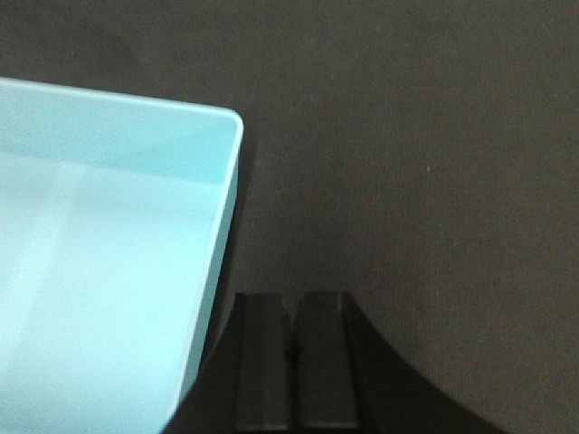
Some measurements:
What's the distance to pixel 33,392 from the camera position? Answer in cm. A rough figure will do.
It's 32 cm away.
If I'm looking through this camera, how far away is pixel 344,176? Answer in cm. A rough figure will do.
Depth: 41 cm.
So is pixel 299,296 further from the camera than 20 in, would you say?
No
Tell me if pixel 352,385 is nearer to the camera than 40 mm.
No
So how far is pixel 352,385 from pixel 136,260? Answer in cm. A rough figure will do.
It's about 31 cm.
